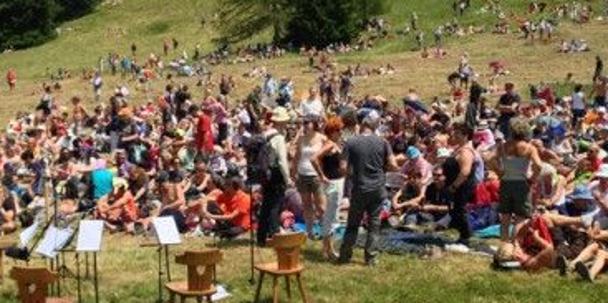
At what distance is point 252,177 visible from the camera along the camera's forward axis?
11990 millimetres

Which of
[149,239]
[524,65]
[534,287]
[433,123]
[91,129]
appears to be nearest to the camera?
[534,287]

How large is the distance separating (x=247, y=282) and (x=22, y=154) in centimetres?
1021

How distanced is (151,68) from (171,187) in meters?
35.0

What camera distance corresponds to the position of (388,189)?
46.6 feet

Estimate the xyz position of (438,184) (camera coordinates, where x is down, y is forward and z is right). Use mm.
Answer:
(492, 13649, 1975)

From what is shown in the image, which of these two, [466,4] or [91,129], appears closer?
[91,129]

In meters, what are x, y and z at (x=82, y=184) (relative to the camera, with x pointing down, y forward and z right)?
(0.61, 16.43, -4.08)

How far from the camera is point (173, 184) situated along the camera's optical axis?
1463 centimetres

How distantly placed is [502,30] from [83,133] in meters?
32.8

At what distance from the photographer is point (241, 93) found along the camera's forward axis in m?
38.9

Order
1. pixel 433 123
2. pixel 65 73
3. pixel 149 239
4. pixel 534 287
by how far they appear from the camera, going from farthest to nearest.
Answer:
pixel 65 73
pixel 433 123
pixel 149 239
pixel 534 287

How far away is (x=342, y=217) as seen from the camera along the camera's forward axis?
13726mm

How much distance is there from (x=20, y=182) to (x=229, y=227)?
20.2 ft

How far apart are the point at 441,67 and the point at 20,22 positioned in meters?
43.1

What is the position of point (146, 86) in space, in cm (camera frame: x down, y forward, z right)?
(-314, 4368, -763)

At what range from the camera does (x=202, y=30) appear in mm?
67110

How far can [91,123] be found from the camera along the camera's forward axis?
25531 mm

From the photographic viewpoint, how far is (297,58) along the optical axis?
49.6 metres

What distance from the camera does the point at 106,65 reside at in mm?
55218

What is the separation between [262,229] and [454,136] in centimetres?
298

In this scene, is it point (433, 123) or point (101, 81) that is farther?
point (101, 81)
